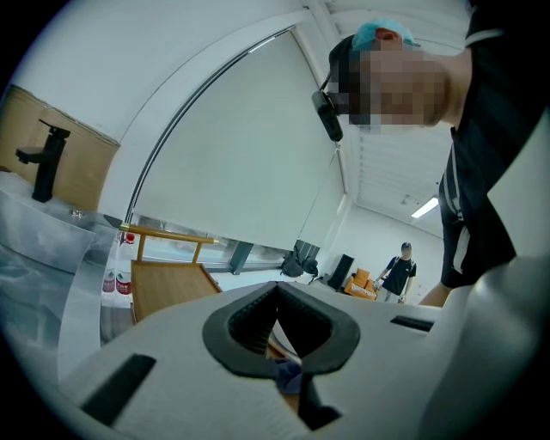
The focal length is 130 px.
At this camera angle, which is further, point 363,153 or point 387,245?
point 387,245

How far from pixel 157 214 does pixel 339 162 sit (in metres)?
2.765

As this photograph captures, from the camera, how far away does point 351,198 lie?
11.620ft

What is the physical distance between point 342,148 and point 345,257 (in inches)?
110.41

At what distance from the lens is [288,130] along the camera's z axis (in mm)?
980

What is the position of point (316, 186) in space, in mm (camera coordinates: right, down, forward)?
(607, -436, 1752)

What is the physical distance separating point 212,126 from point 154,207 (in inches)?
20.00

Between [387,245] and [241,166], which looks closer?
[241,166]

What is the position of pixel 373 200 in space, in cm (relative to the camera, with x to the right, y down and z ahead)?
(296.5, -51.1, 329.2)

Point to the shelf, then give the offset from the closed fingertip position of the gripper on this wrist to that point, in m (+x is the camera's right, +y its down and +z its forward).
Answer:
(168,287), offset (-0.349, 0.173, 0.212)

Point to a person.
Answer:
(399,267)

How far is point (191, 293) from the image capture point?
35.8cm

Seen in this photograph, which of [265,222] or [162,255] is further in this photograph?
[265,222]

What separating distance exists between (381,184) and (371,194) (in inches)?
25.47

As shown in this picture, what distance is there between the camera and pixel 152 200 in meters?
0.482

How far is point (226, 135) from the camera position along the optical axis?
64.4cm

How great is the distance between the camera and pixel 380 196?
2917 millimetres

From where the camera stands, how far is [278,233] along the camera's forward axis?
1.391 meters

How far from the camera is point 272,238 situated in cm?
133.3
